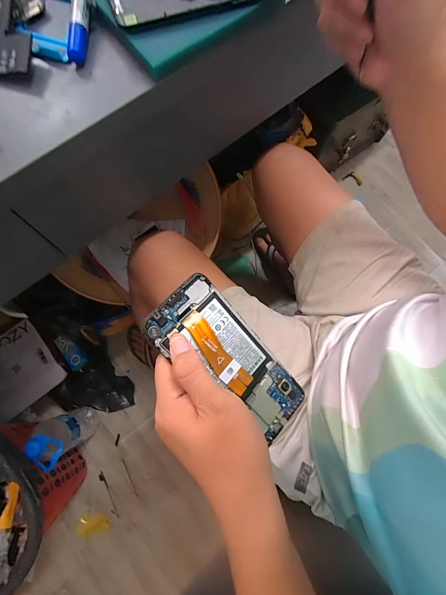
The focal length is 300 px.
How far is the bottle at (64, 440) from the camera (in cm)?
74.2
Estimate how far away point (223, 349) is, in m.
0.26
